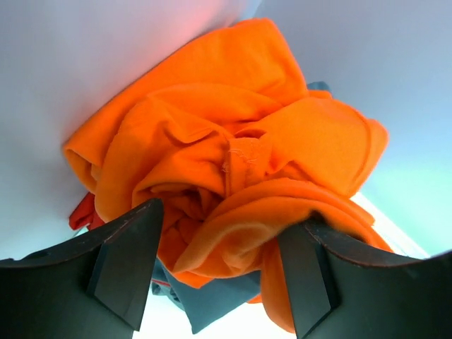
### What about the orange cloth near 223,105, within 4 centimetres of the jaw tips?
No

